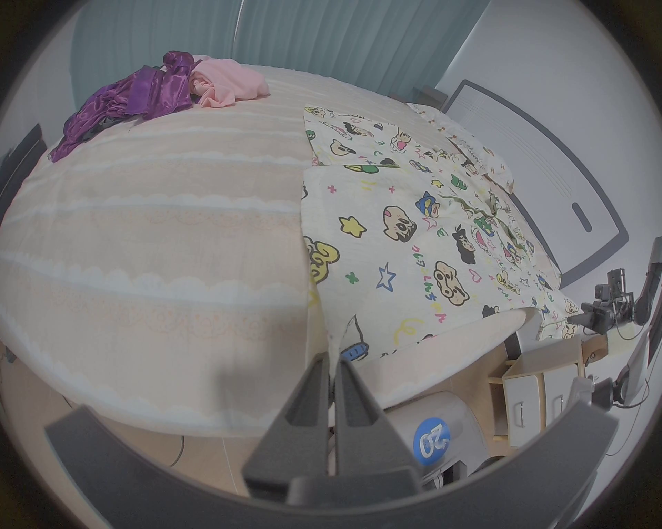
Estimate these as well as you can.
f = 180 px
Question: Estimate the distance that separates point x=190, y=403 and point x=382, y=283. (in millimeters) Tell me briefly.
Answer: Just about 143 millimeters.

Question: Determine the distance from point x=182, y=182 to point x=193, y=395. (in millimeters) Tell me briefly.
Answer: About 172 millimeters apart.

Question: From where the camera stands, is point x=193, y=395 or point x=382, y=283 closer? Answer in a sentence.
Answer: Point x=193, y=395 sits closer.

Question: depth from camera for point x=303, y=251
(in millimeters) Answer in a sentence.
Answer: It's 129 millimeters away.

Question: how far away is point x=303, y=251 from point x=168, y=286
(in millimeters) Tell me briefly.
Answer: Just about 94 millimeters.

Question: Along the viewing direction, how far away is point x=190, y=403, in millimeters? Tell me briefly.
Answer: About 68 millimeters from the camera.

Question: Estimate the distance between the camera and point x=182, y=182. (in millimeters) Tell me briefly.
Answer: About 128 millimeters.

Question: Point x=168, y=286 closer than 50 millimeters to the lens? Yes or no?
Answer: No.

